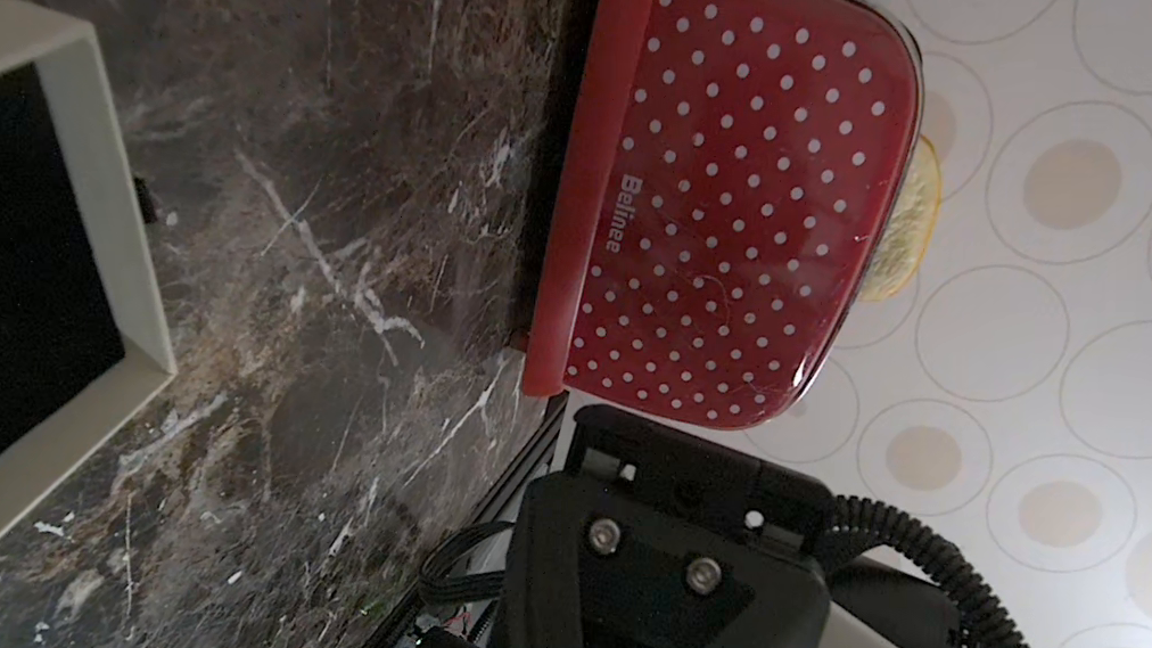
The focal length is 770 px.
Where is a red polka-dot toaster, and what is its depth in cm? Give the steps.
Location: (747, 106)
Edges: (569, 142), (893, 205)
Size in pixels = √((893 - 569)² + (205 - 142)²) = 330 px
Physical size ≈ 18.0 cm
Distance from the camera = focal length × physical size / size in pixels = 770 × 18.0 / 330 = 42.0 cm
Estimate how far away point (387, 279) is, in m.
0.325
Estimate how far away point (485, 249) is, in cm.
41.5
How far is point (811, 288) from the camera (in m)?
0.441
